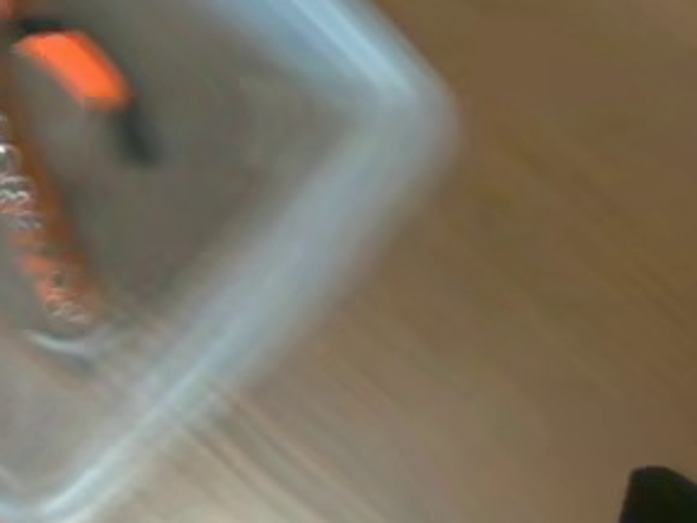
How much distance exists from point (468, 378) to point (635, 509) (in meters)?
0.263

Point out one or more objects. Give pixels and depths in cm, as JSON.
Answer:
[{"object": "container", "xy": [265, 248], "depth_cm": 33.5}, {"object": "strip", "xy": [25, 209], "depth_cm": 31.2}]

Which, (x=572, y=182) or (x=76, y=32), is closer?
(x=76, y=32)

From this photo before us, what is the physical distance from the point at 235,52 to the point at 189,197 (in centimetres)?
6.4

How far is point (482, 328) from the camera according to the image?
1.179 feet

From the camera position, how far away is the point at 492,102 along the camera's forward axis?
347 millimetres

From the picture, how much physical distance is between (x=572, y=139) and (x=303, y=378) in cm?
15.6

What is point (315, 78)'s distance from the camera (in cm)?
33.0

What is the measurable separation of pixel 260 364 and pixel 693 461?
0.205 m

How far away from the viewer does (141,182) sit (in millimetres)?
320

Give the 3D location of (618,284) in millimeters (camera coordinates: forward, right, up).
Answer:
(369, 117, -10)

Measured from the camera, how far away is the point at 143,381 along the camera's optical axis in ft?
1.088

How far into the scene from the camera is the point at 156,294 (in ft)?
1.075

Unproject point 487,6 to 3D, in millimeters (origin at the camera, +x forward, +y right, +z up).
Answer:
(341, 58, 109)

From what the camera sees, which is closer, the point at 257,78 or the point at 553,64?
the point at 257,78

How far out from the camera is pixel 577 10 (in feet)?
1.146

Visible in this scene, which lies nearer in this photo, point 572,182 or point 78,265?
point 78,265

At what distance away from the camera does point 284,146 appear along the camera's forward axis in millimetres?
331
